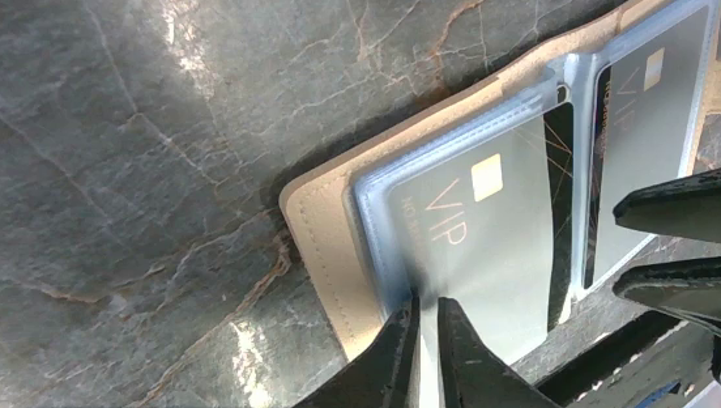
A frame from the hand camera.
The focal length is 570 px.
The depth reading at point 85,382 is 11.4 centimeters.
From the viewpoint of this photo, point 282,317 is 13.4 centimeters away.
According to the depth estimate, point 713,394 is 43.5 centimeters from the camera.
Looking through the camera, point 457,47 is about 12.7 centimeters away.
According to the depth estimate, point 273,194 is 11.9 centimeters from the camera.
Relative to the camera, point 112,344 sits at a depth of 11.4 centimeters.
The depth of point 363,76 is 11.8 centimeters.
